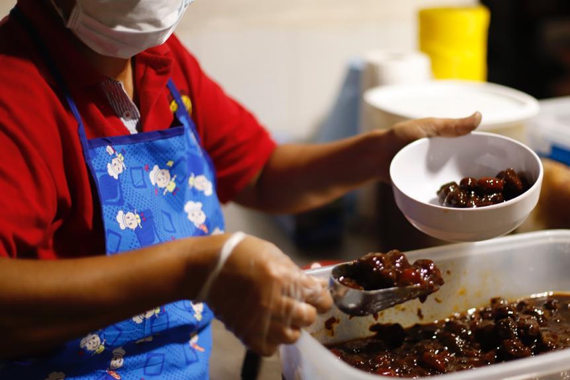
Of the white ceramic bowl located at (456, 166) and the clear plastic glove located at (266, 296), the one farther from the camera is the white ceramic bowl.
The food on spoon located at (392, 272) appears at a camera distance of 95.1 cm.
As the crow flies, the white plastic lid located at (455, 100) to the food on spoon located at (392, 272) is 51.8 cm.
The estimated depth of the metal spoon located at (367, 297) from the camera is 93.2 cm.
The 3D distance between the spot at pixel (278, 265) and the metal spoon located at (367, 297) comes to 12.3 cm.
